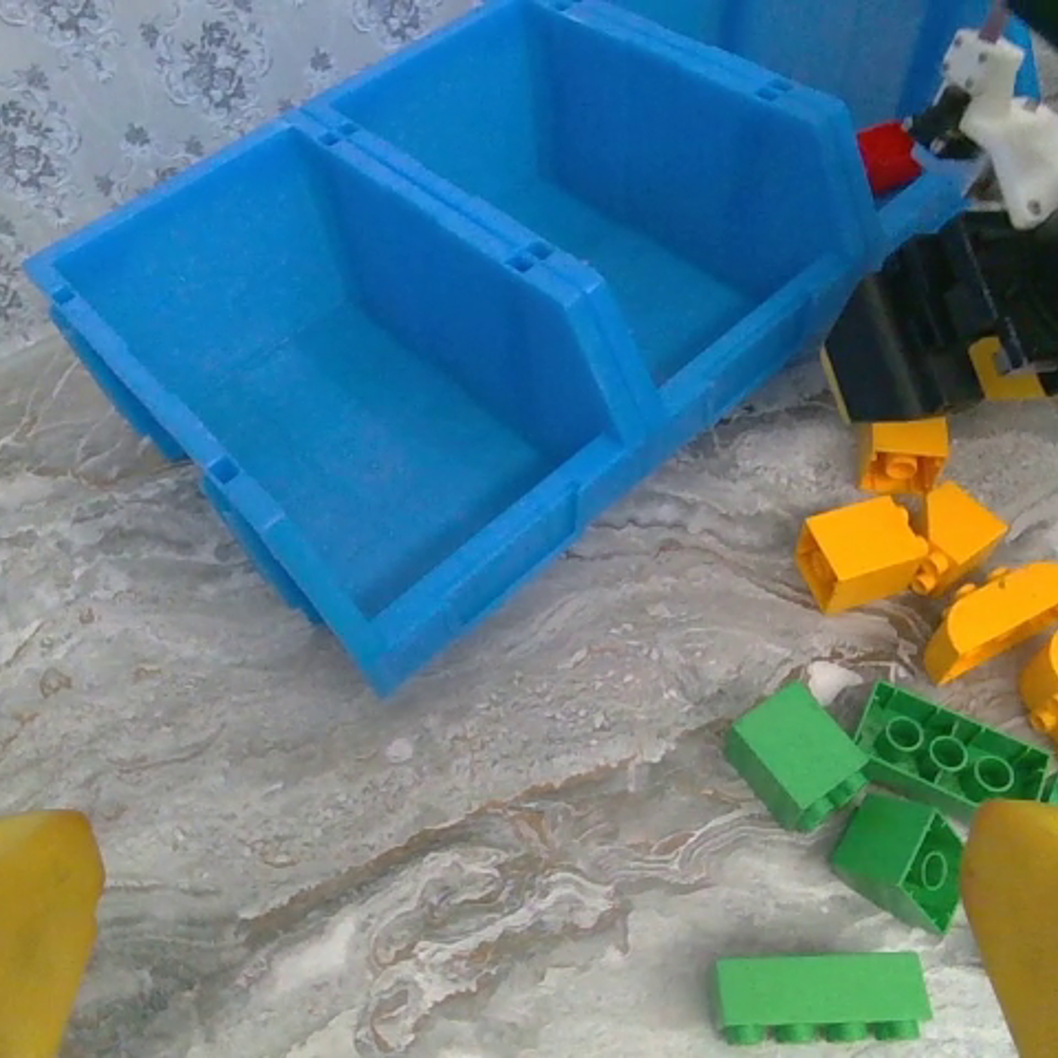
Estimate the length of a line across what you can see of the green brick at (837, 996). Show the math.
Real size ≈ 6.6 cm
Edge pixels: (713, 1000), (929, 994)
Apparent size = √((929 - 713)² + (1000 - 994)²) = 216 px
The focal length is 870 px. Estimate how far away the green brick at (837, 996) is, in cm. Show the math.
Depth = focal length × real size / apparent size = 870 × 6.6 / 216 = 26.6 cm
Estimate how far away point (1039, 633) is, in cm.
35.5
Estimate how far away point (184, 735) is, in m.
0.37
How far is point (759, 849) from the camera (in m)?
0.32
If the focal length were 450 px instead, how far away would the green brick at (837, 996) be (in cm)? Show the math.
Depth = focal length × real size / apparent size = 450 × 6.6 / 216 = 13.8 cm
